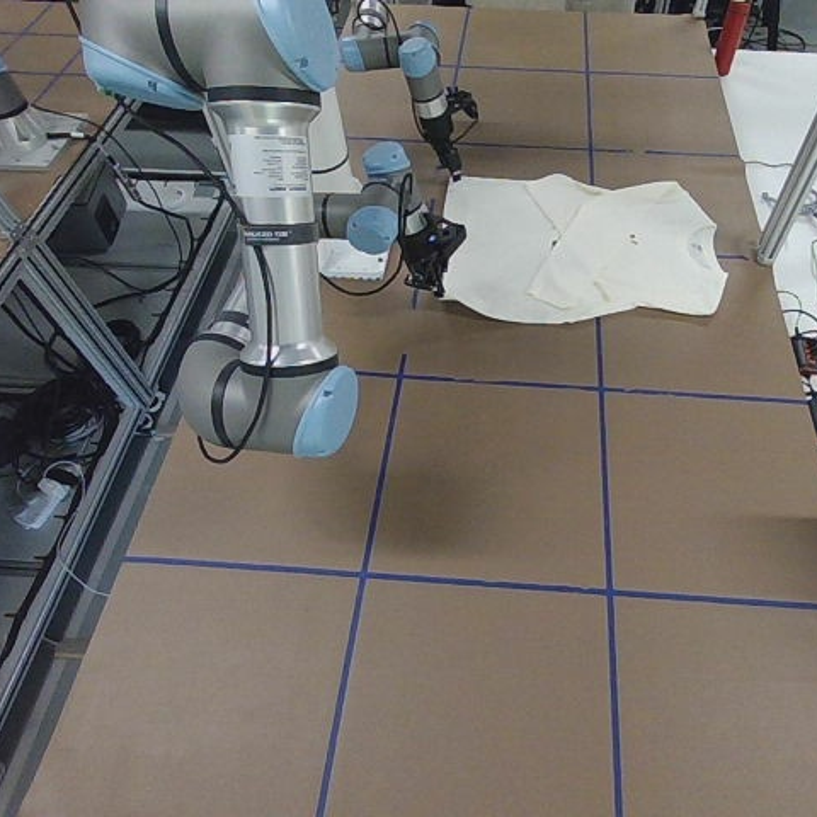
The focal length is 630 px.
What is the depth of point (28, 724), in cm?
165.3
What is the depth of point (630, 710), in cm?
91.0
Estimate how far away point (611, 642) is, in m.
0.96
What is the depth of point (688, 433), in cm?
118.1
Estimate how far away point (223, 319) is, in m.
0.86
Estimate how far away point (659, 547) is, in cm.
105.3
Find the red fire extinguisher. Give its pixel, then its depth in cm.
(727, 50), 205.8 cm
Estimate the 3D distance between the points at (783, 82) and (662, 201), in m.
0.96
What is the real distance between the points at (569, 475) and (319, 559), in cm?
45.3
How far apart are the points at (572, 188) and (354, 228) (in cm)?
79.5
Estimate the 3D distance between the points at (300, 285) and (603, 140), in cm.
127.5
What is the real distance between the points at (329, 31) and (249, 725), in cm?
90.4
